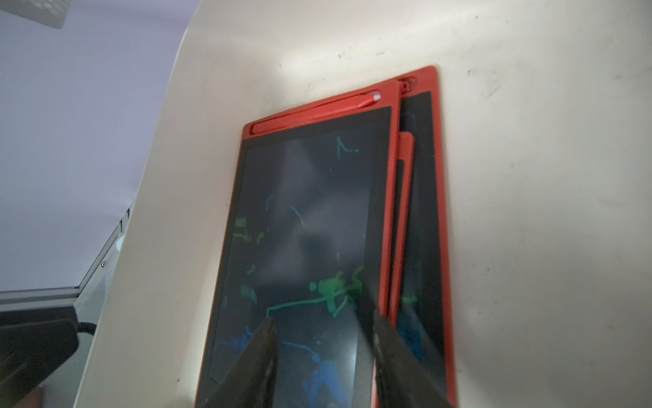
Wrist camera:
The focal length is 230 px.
How far from the camera would you say the red-framed tablet @ (424,316) is in centimeters? A rough figure will do. Spell it out. Answer: eleven centimetres
How far is the red-framed tablet @ (424,316) laterally from where the fingertips are in centimeters? A rough figure will do. Spell it out. Answer: right by five centimetres
